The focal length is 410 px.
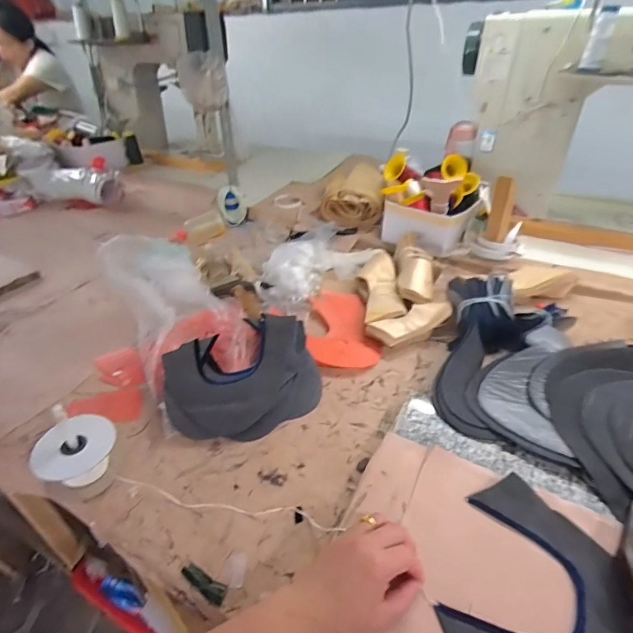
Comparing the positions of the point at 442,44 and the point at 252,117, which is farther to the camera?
the point at 252,117

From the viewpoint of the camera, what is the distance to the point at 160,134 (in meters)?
1.60

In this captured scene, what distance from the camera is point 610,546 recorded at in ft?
1.35

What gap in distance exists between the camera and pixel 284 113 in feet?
5.58

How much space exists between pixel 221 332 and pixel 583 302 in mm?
660

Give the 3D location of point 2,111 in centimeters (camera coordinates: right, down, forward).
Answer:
(-99.7, -65.0, 129.1)

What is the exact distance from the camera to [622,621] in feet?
1.18

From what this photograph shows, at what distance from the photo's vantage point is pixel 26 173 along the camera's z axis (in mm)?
1238

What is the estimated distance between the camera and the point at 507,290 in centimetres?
69.2

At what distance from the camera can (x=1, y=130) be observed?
4.175 feet

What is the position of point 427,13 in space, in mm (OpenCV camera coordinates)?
(252, -688, 924)

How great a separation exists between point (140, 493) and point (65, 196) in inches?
44.02

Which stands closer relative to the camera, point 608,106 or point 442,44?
point 442,44

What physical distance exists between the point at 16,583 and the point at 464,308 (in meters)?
1.30

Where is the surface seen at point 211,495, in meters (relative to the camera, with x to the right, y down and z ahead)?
(-0.127, 0.217, 0.493)

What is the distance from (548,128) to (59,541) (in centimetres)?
137.0

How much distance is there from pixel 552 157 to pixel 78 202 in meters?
1.31

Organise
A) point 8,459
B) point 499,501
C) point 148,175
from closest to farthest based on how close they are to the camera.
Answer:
point 499,501 < point 8,459 < point 148,175

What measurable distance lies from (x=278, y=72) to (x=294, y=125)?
8.60 inches

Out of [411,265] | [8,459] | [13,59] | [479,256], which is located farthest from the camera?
[13,59]

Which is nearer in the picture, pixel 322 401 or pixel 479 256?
pixel 322 401

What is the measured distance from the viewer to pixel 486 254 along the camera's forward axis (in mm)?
858

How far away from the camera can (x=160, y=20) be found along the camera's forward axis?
126.5 centimetres
